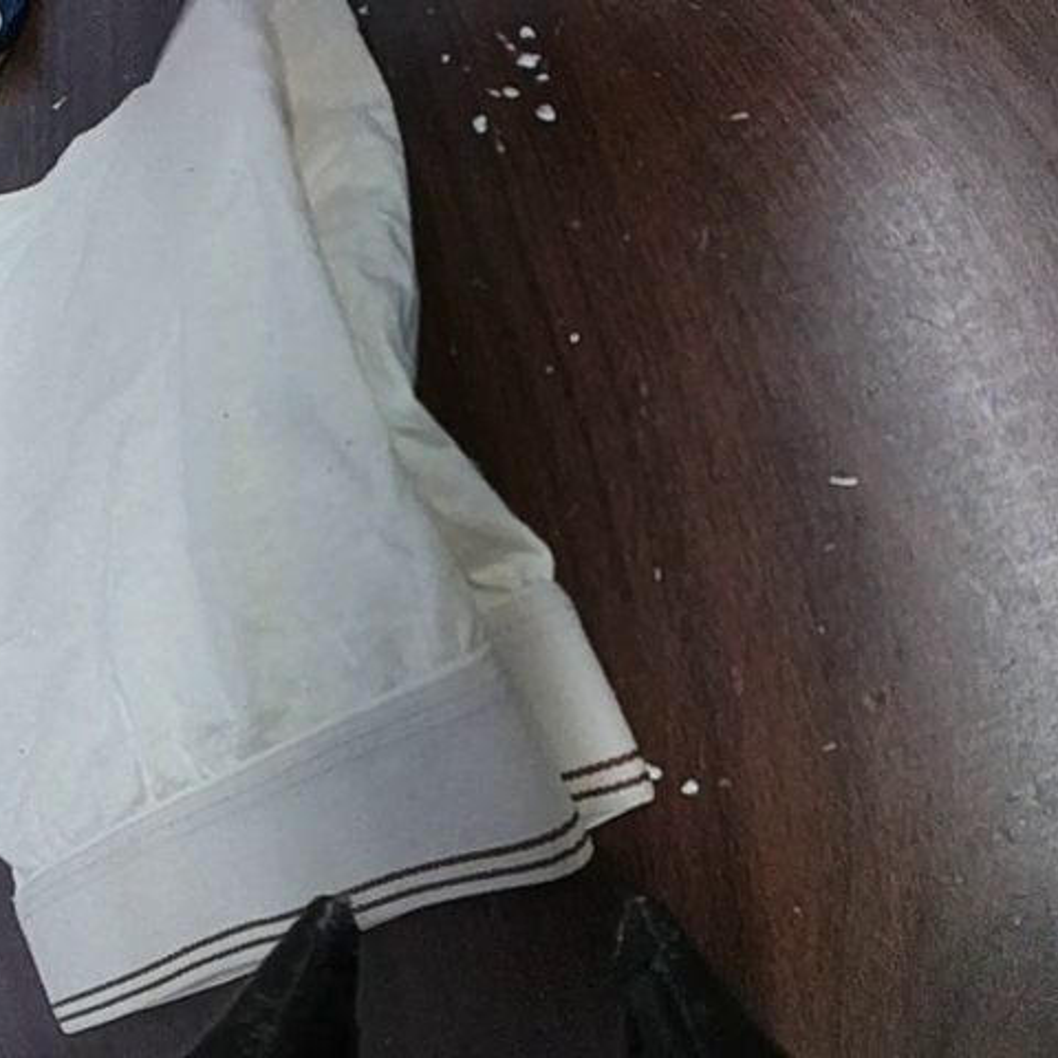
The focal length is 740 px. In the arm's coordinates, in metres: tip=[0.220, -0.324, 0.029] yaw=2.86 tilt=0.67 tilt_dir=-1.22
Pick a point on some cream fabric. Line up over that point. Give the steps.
Cream fabric: pixel (265, 662)
Where the gripper would land: (539, 892)
Error right in the picture: about -0.041 m
Error up in the picture: about 0.037 m
Picture right, in the arm's axes = (cos(yaw), sin(yaw)) = (cos(2.86), sin(2.86)) = (-0.961, 0.278)
Picture up, in the arm's axes = (-sin(yaw), cos(yaw)) = (-0.278, -0.961)
Move = error right * picture right + error up * picture up = -0.041 * (-0.961, 0.278) + 0.037 * (-0.278, -0.961) = (0.029, -0.047) m
New position = tip + move = (0.220, -0.324) + (0.029, -0.047) = (0.249, -0.371) m
Distance to move = sqrt(0.029^2 + (-0.047)^2) = 0.055 m
Lined up before moving (within 0.02 m)? 0.055 >= 0.02, so no
